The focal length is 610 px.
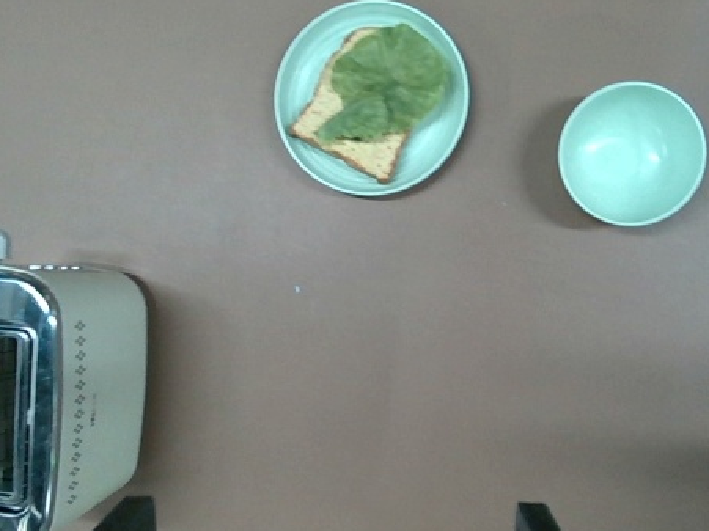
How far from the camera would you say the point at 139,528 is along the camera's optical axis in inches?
5.47

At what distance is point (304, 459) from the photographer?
25.96 inches

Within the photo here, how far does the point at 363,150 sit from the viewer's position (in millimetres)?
636

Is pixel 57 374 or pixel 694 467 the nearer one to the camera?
pixel 57 374

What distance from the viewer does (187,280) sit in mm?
680

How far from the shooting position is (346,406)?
654 mm

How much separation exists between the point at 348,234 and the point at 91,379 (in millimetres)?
289

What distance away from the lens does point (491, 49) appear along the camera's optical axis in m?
0.641

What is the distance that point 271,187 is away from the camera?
2.196 feet

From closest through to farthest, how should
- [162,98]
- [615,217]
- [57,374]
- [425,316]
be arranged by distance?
[57,374] < [615,217] < [425,316] < [162,98]

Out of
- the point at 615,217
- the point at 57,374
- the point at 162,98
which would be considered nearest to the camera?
the point at 57,374

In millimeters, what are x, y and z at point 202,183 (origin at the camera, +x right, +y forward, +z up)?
(-166, 679, 89)

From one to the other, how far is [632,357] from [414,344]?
0.744 ft

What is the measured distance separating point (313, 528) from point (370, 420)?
0.138 metres

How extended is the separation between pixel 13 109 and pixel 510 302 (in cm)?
59.4

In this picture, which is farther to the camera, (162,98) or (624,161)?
(162,98)

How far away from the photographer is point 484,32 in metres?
0.643

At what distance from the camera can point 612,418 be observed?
24.30 inches

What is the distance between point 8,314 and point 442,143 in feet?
1.425

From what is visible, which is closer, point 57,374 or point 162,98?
point 57,374

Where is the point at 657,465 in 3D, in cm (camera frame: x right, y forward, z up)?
(31.6, 61.0, -20.9)

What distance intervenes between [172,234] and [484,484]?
43.6 cm

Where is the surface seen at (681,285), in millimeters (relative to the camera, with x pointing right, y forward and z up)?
(335, 611, -20)
